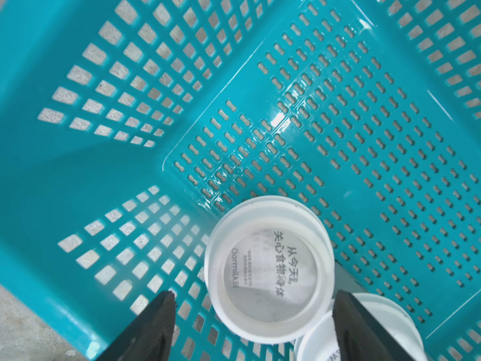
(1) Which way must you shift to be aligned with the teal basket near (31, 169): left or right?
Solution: Left.
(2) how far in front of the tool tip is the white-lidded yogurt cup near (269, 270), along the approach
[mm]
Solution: 21 mm.
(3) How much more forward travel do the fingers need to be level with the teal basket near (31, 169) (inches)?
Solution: 1.1 in.
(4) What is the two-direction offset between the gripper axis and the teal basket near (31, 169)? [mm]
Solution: Left by 101 mm, up by 45 mm.
